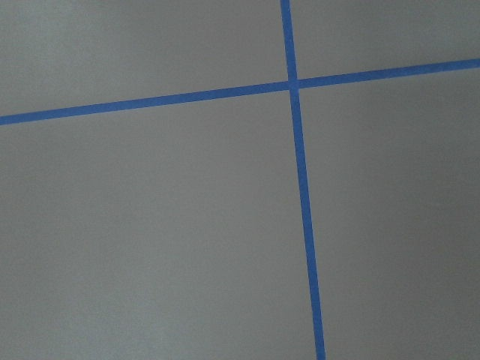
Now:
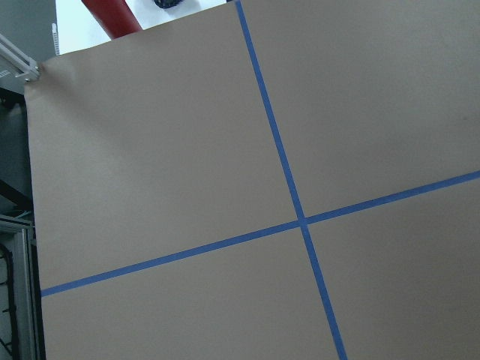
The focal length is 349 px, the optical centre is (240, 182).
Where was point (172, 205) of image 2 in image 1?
[128, 36]
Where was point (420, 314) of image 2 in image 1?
[404, 209]
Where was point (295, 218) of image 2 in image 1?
[286, 79]
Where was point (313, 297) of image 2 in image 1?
[289, 175]
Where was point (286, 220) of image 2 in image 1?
[274, 79]
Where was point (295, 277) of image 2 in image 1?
[271, 149]
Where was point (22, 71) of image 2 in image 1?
out of view
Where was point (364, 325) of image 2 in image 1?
[339, 213]
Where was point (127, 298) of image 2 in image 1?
[63, 147]
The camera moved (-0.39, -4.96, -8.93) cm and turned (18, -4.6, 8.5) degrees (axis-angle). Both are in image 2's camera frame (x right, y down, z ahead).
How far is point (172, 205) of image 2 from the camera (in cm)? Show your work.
Same point in image 1: (128, 36)
Lens distortion: small
With the camera's turn undone = (128, 36) rotated by (-18, 4.6, -8.5) degrees = (154, 169)
Disparity in y = 169 - 205 = -36 px
Pixels from centre = 169 - 182 = -13 px
Depth = (focal length · move down - pixels from centre · move ahead) / disparity = (349 · (-4.96) - (-13) · (-8.93)) / (-36) = (-1731.04 - 116.09) / (-36) = -1847.13 / (-36) = 51.3 cm
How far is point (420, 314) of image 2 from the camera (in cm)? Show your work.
Same point in image 1: (404, 209)
Lens distortion: small
With the camera's turn undone = (404, 209) rotated by (-18, 4.6, -8.5) degrees = (464, 299)
Disparity in x = 464 - 420 = 44 px
Pixels from centre = 464 - 240 = 224 px
Depth = (focal length · move right - pixels from centre · move ahead) / disparity = (349 · (-0.39) - 224 · (-8.93)) / 44 = (-136.11 - (-2000.32)) / 44 = 1864.21 / 44 = 42.4 cm
